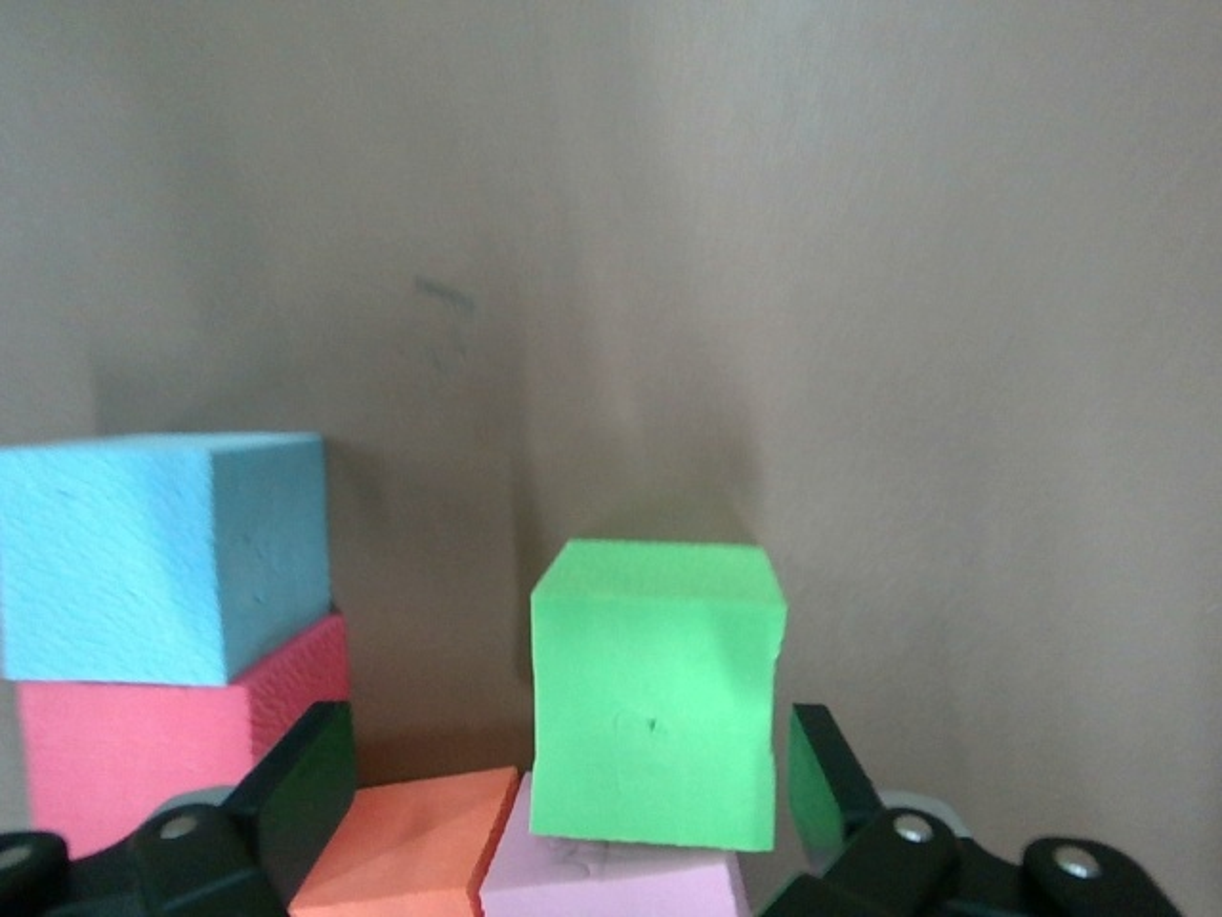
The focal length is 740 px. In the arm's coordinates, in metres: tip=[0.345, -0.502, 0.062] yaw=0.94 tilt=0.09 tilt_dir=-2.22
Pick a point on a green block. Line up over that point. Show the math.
Green block: at (655, 635)
Going straight down, the gripper lands at: (570, 746)
Error right in the image ≈ 0.019 m
Error up in the image ≈ 0.028 m
Image right, in the arm's axes = (cos(yaw), sin(yaw)) = (cos(0.94), sin(0.94)) = (0.590, 0.808)
Image up, in the arm's axes = (-sin(yaw), cos(yaw)) = (-0.808, 0.590)
Move = error right × image right + error up × image up = 0.019 × (0.590, 0.808) + 0.028 × (-0.808, 0.590) = (-0.011, 0.032) m
Target = tip + move = (0.345, -0.502) + (-0.011, 0.032) = (0.334, -0.470) m
Length of the move = √((-0.011)² + 0.032²) = 0.034 m
Lined up before the move (within 0.02 m)? 0.034 ≥ 0.02, so no
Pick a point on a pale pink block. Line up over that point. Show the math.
Pale pink block: at (111, 749)
Going straight down, the gripper lands at: (570, 746)
Error right in the image ≈ -0.124 m
Error up in the image ≈ -0.012 m
Image right, in the arm's axes = (cos(yaw), sin(yaw)) = (cos(0.94), sin(0.94)) = (0.590, 0.808)
Image up, in the arm's axes = (-sin(yaw), cos(yaw)) = (-0.808, 0.590)
Move = error right × image right + error up × image up = -0.124 × (0.590, 0.808) + (-0.012) × (-0.808, 0.590) = (-0.063, -0.107) m
Target = tip + move = (0.345, -0.502) + (-0.063, -0.107) = (0.282, -0.609) m
Length of the move = √((-0.063)² + (-0.107)²) = 0.124 m
Lined up before the move (within 0.02 m)? 0.124 ≥ 0.02, so no
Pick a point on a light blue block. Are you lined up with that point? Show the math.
Light blue block: at (163, 558)
Going straight down, the gripper lands at: (570, 746)
Error right in the image ≈ -0.103 m
Error up in the image ≈ 0.040 m
Image right, in the arm's axes = (cos(yaw), sin(yaw)) = (cos(0.94), sin(0.94)) = (0.590, 0.808)
Image up, in the arm's axes = (-sin(yaw), cos(yaw)) = (-0.808, 0.590)
Move = error right × image right + error up × image up = -0.103 × (0.590, 0.808) + 0.040 × (-0.808, 0.590) = (-0.093, -0.060) m
Target = tip + move = (0.345, -0.502) + (-0.093, -0.060) = (0.252, -0.562) m
Length of the move = √((-0.093)² + (-0.060)²) = 0.111 m
Lined up (within 0.02 m)? 0.111 ≥ 0.02, so no
